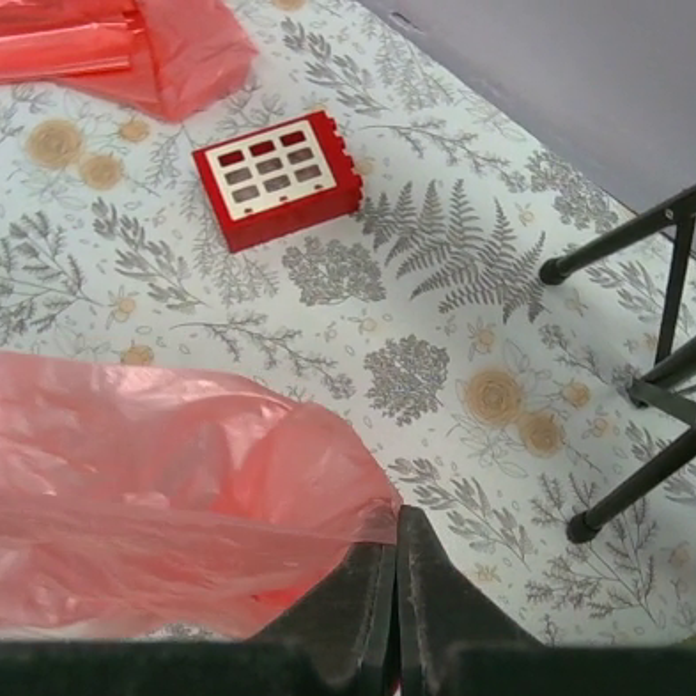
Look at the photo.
(1) I'm about to grab the small red box. How wide is it, in centimeters? Use a full sentence.
Solution: The real width of the small red box is roughly 6.9 centimeters.
(2) What distance is the small red box from the camera at, in centimeters? Use a full sentence.
Solution: The image puts the small red box at a depth of 46.2 centimeters.
(3) Quick question, how long is the small red box, in centimeters? Use a full sentence.
Solution: The real-world length of the small red box comes to approximately 9.9 centimeters.
